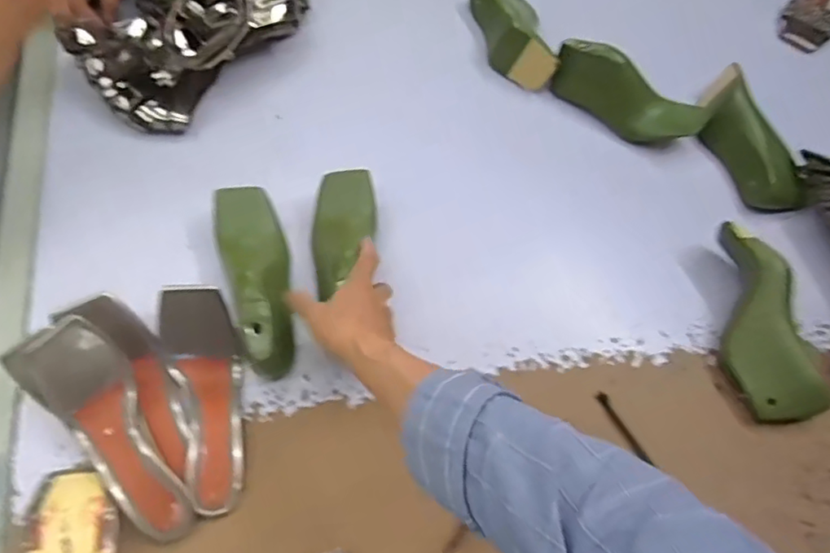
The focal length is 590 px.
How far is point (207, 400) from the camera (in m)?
0.555
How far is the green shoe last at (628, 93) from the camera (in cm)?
82.3
